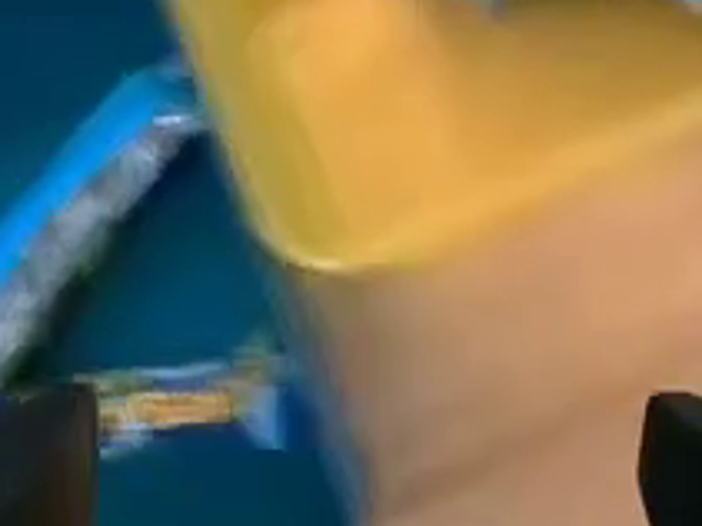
which is nearer, the spot at [593, 168] or the spot at [191, 484]
Answer: the spot at [593, 168]
Not the pixel distance, the real one: how far is the spot at [530, 154] from the spot at [387, 81], in cm?
Answer: about 5.0 cm
How far is it from the spot at [593, 168] over to the spot at [484, 261], in cm?
Answer: about 5.1 cm
From where this photo was taken, how far away is the spot at [484, 261], in cm?
Answer: about 32.1 cm
